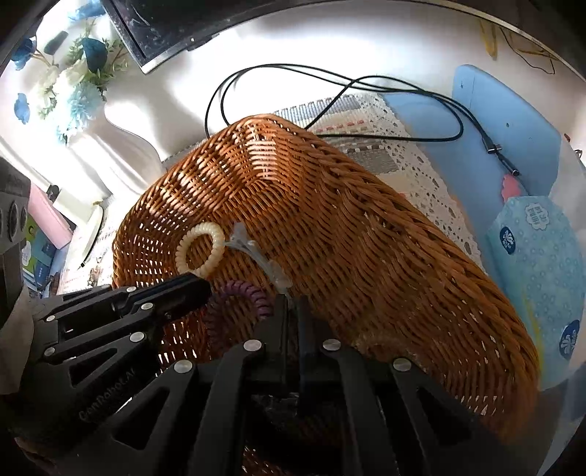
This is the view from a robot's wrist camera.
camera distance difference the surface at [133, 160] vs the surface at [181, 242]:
1.8in
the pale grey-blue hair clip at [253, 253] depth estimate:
6.1in
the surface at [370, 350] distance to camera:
4.5in
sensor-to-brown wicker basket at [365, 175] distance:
4.4in
